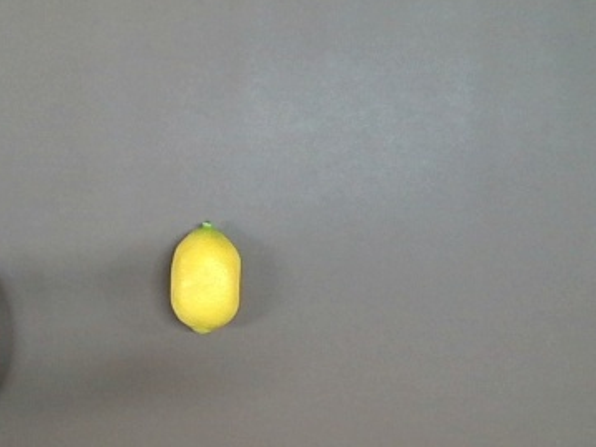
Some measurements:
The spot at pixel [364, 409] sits 58.9 cm from the camera.
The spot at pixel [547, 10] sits 58.9 cm from the camera.
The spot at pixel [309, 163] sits 57.4 cm from the camera.
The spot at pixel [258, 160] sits 56.9 cm from the camera.
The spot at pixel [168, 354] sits 56.9 cm from the camera.
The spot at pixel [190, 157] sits 56.3 cm from the camera.
